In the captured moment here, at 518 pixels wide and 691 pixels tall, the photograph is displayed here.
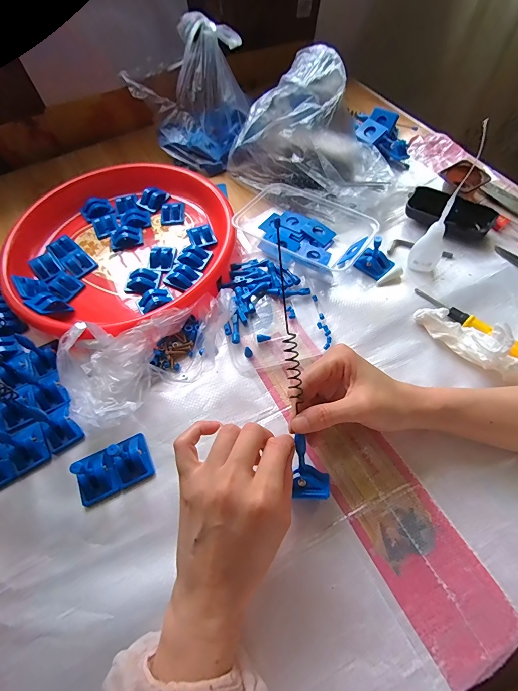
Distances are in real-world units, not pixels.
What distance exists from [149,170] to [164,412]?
37.4 centimetres

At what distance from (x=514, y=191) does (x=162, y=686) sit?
2.187ft

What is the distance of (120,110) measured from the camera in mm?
614

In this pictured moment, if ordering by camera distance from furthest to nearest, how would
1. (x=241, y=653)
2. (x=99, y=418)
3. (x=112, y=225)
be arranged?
(x=112, y=225)
(x=99, y=418)
(x=241, y=653)

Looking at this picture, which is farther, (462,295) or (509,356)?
(462,295)

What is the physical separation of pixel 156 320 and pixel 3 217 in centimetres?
38.9

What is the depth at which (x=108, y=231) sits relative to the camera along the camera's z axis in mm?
497

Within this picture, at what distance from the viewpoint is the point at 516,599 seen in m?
0.258

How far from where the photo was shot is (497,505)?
295 mm

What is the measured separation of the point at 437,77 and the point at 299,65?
2.414ft

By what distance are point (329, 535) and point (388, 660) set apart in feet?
0.289

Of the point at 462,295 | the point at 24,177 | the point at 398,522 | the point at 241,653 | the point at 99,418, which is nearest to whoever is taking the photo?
the point at 241,653

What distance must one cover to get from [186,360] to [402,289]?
0.911 feet

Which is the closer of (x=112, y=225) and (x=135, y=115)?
(x=112, y=225)

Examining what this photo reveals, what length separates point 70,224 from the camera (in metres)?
0.505

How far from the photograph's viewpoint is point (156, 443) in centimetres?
33.9

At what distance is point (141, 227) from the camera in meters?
0.495

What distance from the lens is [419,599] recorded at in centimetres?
26.3

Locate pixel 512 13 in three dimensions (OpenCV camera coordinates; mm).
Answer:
(581, -761, 775)

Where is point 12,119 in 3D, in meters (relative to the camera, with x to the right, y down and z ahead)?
(-0.414, -0.379, 0.574)

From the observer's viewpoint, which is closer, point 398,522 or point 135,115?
point 398,522

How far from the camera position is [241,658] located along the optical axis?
0.241 m

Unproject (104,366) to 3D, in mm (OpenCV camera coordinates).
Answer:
(-159, 22, 349)
